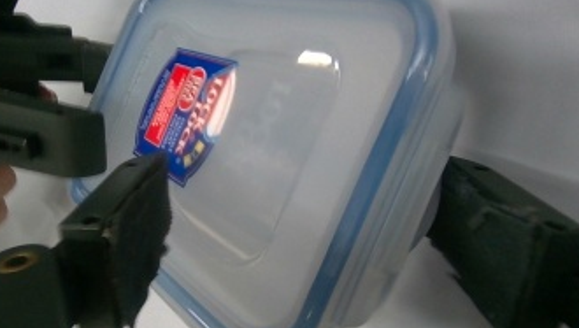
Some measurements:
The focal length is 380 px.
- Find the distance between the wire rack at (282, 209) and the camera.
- Wire rack not found.
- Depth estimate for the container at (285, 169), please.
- 0.086 meters.
